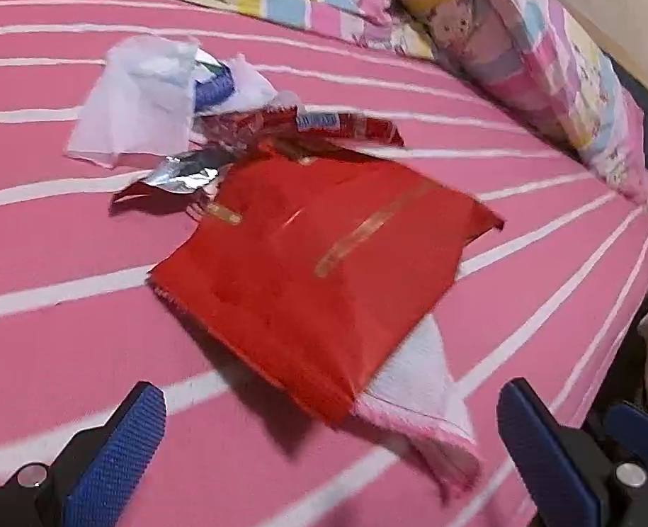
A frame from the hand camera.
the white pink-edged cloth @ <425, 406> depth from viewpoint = 18.5 cm
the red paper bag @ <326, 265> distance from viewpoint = 17.5 cm
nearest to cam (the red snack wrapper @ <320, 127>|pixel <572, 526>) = pixel <572, 526>
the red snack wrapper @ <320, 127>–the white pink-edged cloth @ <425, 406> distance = 15.1 cm
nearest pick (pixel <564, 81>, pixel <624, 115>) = pixel <564, 81>
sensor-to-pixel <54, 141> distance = 21.3 cm
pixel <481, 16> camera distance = 61.1 cm
